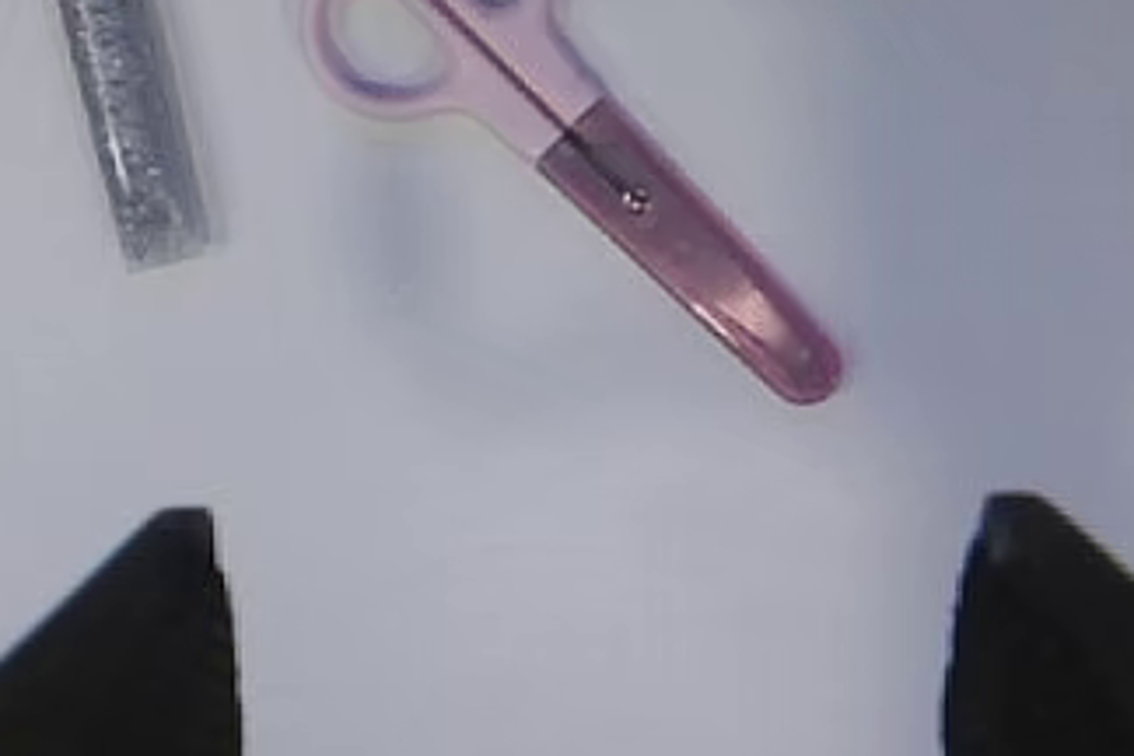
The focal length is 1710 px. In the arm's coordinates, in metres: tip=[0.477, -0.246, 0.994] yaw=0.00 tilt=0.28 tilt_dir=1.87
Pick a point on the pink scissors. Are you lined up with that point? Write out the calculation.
Pink scissors: pixel (565, 124)
Going straight down, the gripper lands at: (656, 155)
Gap right in the image ~ -0.017 m
Gap up in the image ~ 0.006 m
Image right, in the arm's axes = (cos(yaw), sin(yaw)) = (cos(0.00), sin(0.00)) = (1.000, 0.000)
Image up, in the arm's axes = (-sin(yaw), cos(yaw)) = (0.000, 1.000)
Move = gap right * image right + gap up * image up = -0.017 * (1.000, 0.000) + 0.006 * (0.000, 1.000) = (-0.017, 0.006) m
Target = tip + move = (0.477, -0.246) + (-0.017, 0.006) = (0.460, -0.240) m
Distance to move = sqrt((-0.017)**2 + 0.006**2) = 0.018 m
Lined up (within 0.02 m)? 0.018 < 0.02, so yes
